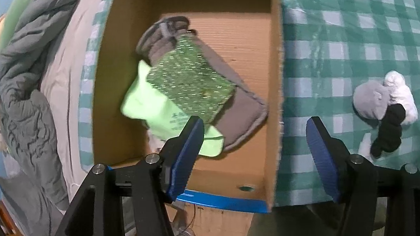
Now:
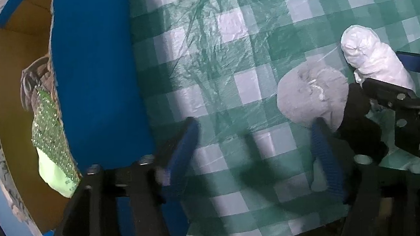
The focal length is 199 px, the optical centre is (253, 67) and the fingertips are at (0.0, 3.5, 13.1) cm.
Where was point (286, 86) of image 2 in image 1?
[360, 90]
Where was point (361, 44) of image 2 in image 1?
[396, 81]
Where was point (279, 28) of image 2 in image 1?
[358, 60]
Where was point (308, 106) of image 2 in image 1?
[371, 102]
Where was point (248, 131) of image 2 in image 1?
[331, 113]
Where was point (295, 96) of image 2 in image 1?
[365, 95]
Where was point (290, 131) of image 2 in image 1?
[352, 119]
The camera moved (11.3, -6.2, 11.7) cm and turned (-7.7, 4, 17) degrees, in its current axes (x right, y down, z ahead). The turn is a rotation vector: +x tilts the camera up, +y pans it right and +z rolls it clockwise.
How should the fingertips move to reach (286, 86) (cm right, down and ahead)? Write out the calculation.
In image 1: (360, 90)
Lens distortion: too large to triangulate
Depth ≈ 15.7 cm
Right of the camera = (x − centre x) × depth ÷ focal length = (286 − 253) × 15.7 ÷ 199 = 2.6 cm
Down from the camera = (y − centre y) × depth ÷ focal length = (86 − 67) × 15.7 ÷ 199 = 1.5 cm
Offset = (right, down, depth) − fingertips = (2.6, 1.5, 15.7) − (0.0, 3.5, 13.1) = (2.6, -2.0, 2.6) cm
If I closed now, would that point be between the fingertips? no
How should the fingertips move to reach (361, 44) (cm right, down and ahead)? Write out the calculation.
In image 1: (396, 81)
Lens distortion: too large to triangulate
Depth ≈ 15.0 cm
Right of the camera ≈ 9.2 cm
Down from the camera ≈ -1.9 cm
Offset = (right, down, depth) − fingertips = (9.2, -1.9, 15.0) − (0.0, 3.5, 13.1) = (9.2, -5.4, 1.9) cm
If I closed now, would that point be between the fingertips? no
